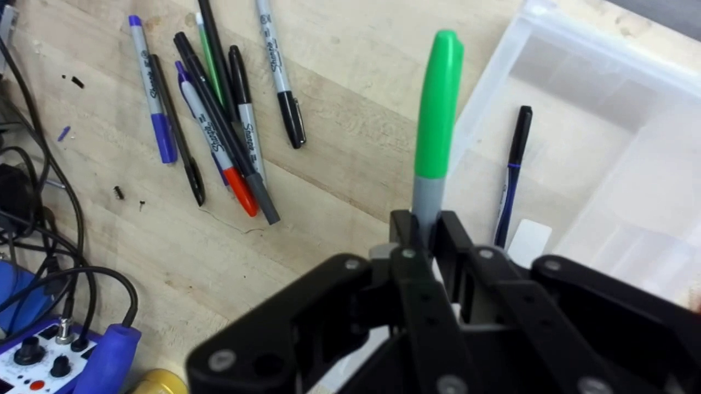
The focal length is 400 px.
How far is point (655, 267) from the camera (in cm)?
32.0
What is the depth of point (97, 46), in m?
0.393
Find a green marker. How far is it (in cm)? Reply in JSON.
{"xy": [444, 70], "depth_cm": 13.8}
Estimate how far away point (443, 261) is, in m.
0.156
